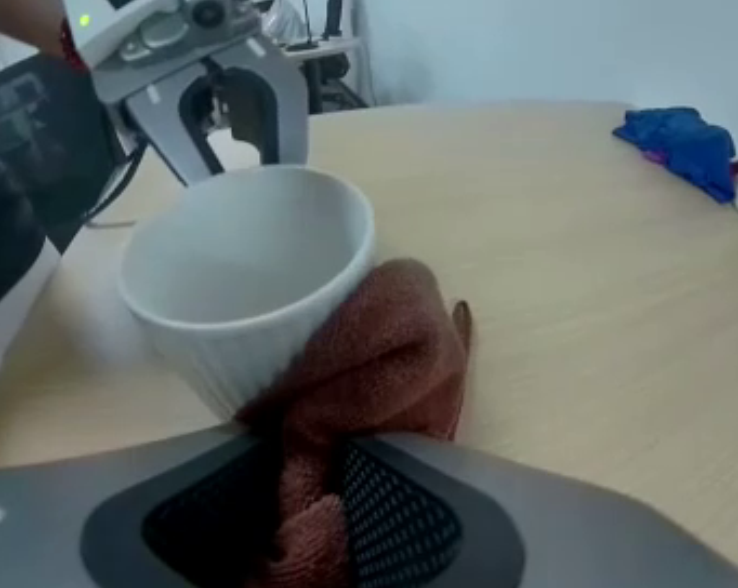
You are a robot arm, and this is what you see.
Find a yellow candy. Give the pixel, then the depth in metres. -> not in the image
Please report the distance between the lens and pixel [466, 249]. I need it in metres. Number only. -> 0.253
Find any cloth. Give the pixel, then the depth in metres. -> [360, 364], 0.106 m
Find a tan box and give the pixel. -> tan box not visible
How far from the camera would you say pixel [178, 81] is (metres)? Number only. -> 0.138
